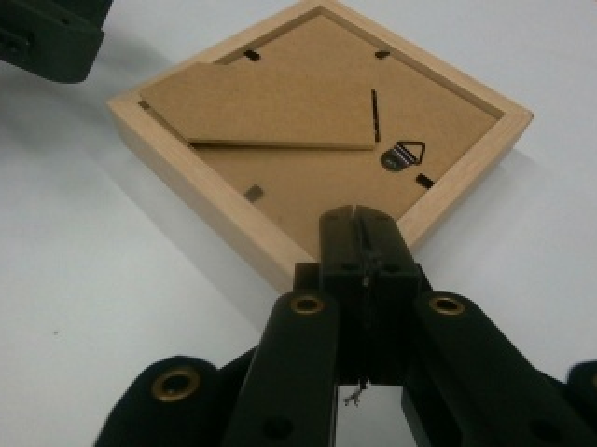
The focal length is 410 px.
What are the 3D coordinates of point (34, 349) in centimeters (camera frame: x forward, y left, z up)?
(13.5, 8.6, -4.1)

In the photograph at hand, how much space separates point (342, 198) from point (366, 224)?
55 mm

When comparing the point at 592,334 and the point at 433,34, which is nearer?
the point at 592,334

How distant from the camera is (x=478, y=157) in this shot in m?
0.145

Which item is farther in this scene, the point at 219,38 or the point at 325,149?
the point at 219,38

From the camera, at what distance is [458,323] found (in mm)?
64

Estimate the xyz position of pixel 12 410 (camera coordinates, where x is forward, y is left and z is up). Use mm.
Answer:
(125, 87, -57)

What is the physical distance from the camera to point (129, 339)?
0.450 feet

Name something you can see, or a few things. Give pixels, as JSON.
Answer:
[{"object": "small metal hanger", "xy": [400, 155]}]

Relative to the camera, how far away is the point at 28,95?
7.81 inches

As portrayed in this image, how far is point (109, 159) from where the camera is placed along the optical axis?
17.9 cm

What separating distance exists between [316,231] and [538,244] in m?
0.097

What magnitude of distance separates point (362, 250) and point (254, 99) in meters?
0.100

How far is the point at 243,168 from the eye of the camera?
14.3 centimetres

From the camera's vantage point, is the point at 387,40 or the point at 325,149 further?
the point at 387,40

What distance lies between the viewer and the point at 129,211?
0.540ft

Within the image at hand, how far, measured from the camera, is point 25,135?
0.606 feet

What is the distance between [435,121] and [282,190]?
7.0 cm
